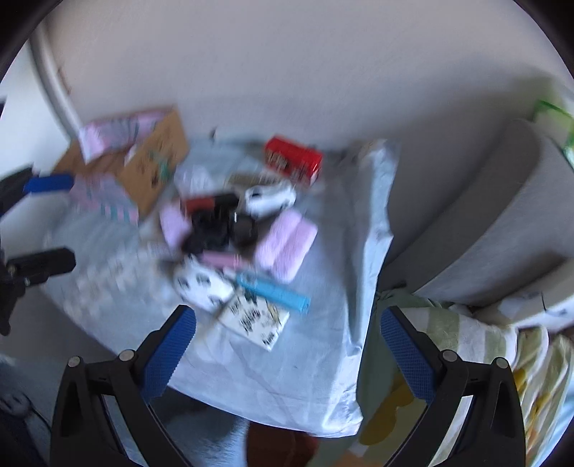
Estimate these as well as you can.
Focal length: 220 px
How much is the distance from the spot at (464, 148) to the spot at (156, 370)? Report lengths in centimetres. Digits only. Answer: 45.2
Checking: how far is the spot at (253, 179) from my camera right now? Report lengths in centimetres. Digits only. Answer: 34.2
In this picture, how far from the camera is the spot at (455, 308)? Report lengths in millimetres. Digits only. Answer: 389
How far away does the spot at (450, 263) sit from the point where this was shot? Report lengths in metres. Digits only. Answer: 0.293
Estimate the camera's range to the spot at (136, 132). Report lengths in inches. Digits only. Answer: 11.9
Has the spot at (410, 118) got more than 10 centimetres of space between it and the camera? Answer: yes
